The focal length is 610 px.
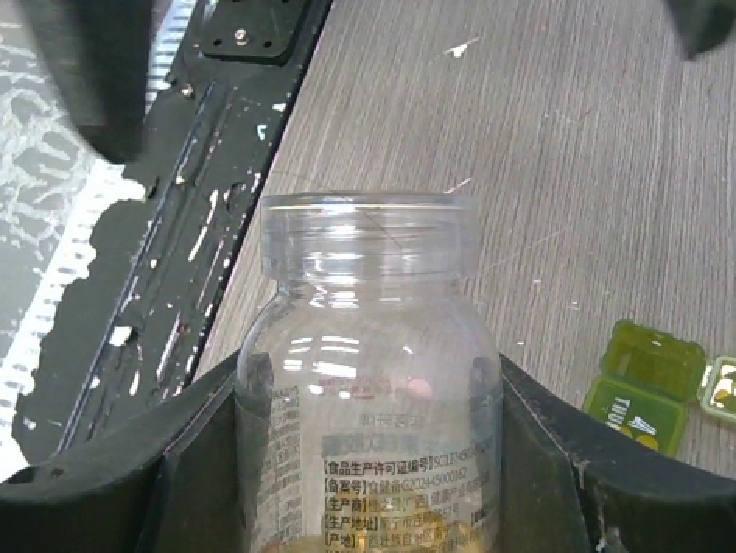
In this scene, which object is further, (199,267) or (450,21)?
(450,21)

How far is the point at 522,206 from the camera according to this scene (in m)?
0.337

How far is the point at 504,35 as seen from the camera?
15.22 inches

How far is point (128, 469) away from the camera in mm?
76

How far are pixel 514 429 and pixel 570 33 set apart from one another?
1.109ft

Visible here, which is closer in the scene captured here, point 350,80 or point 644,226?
point 644,226

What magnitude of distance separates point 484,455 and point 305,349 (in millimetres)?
36

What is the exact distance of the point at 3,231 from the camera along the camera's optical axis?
42.1cm

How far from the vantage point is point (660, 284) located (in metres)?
0.301

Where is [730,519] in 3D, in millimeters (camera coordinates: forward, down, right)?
(43, 18, 26)

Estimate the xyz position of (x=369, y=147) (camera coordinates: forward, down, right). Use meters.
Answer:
(0.378, -0.079, 0.001)

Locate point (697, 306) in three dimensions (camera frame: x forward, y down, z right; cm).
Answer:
(29.3, 1.4, 16.1)

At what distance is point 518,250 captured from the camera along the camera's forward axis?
0.327 metres

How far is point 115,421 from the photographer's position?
0.345m

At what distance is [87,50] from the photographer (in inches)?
3.68

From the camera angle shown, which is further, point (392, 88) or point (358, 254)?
point (392, 88)

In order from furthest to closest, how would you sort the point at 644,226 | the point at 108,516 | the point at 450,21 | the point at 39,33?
the point at 450,21, the point at 644,226, the point at 39,33, the point at 108,516

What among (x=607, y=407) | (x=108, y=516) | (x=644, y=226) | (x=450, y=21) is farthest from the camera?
(x=450, y=21)

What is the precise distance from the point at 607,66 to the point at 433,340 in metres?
0.319

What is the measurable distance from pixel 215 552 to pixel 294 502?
1.8cm

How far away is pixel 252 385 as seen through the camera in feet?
0.358

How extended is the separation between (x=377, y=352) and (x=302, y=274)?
18 mm

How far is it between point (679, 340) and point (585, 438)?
0.689 feet
